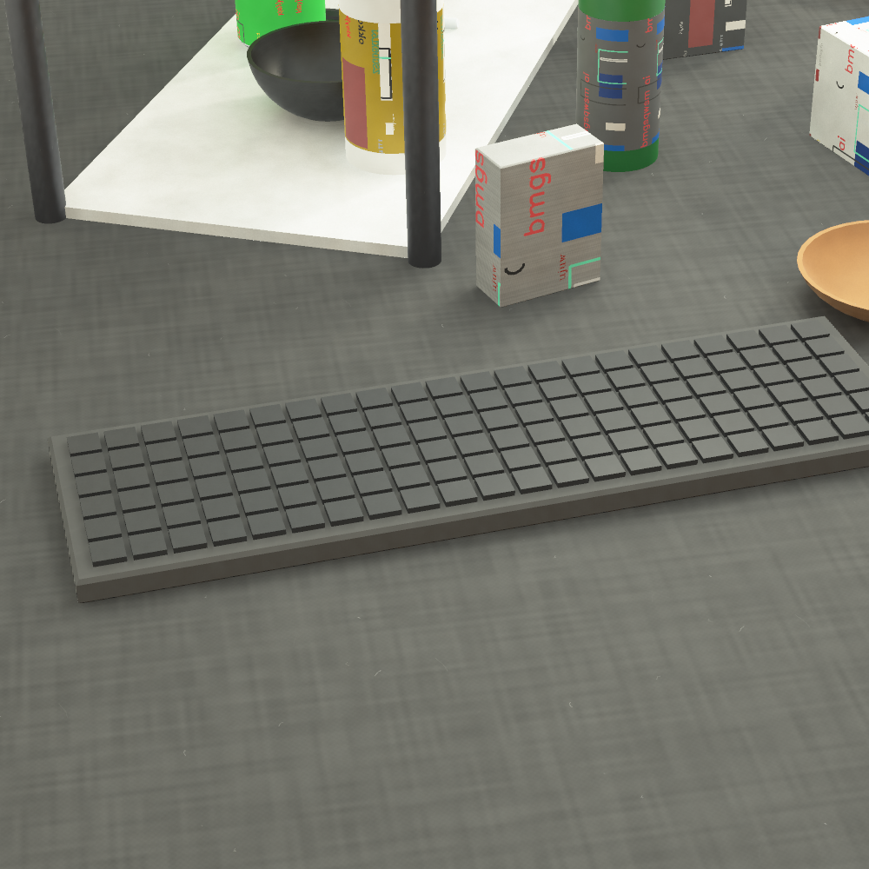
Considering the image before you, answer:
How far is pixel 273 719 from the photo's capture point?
865mm

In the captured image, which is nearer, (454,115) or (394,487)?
(394,487)

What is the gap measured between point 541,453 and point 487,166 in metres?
0.204

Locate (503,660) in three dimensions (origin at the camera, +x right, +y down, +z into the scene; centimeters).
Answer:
(3.1, 10.1, 89.5)

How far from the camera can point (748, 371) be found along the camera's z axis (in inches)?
41.95

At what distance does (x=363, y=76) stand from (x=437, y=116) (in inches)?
4.83

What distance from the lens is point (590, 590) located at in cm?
93.7

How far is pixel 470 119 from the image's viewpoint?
1364mm

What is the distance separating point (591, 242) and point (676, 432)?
190 millimetres

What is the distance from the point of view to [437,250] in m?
1.202

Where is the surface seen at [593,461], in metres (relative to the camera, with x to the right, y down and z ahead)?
(0.079, 0.013, 0.997)

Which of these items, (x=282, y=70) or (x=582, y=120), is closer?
(x=582, y=120)

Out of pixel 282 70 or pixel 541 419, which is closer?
pixel 541 419

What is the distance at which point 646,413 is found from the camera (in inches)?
40.67

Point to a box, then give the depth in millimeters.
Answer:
(538, 214), 1140 millimeters

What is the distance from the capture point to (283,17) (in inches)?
56.99

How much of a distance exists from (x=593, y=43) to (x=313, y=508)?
17.45 inches

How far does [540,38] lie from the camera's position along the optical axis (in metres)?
1.482
